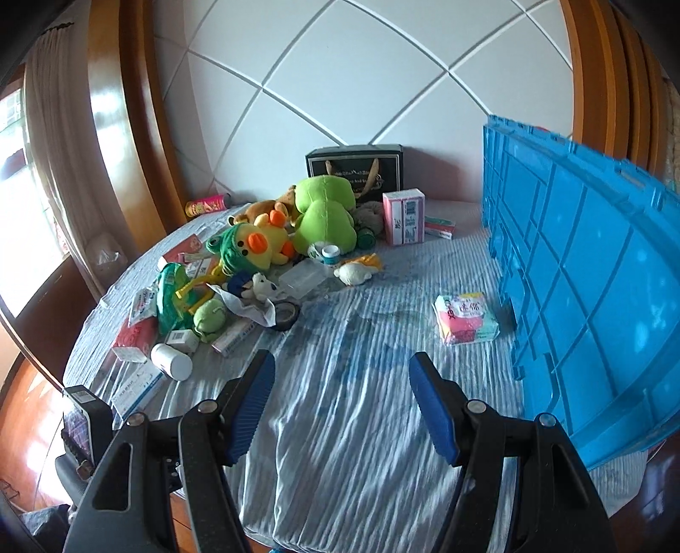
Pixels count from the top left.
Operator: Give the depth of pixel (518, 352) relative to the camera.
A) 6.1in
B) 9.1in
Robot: B)
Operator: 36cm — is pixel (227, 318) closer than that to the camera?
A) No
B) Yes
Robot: A)
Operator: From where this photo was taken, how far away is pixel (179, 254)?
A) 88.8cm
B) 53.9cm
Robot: B)
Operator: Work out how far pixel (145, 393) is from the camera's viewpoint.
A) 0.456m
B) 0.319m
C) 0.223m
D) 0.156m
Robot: B)
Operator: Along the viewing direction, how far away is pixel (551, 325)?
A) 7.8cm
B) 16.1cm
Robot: B)
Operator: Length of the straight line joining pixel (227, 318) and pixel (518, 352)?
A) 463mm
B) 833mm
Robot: A)
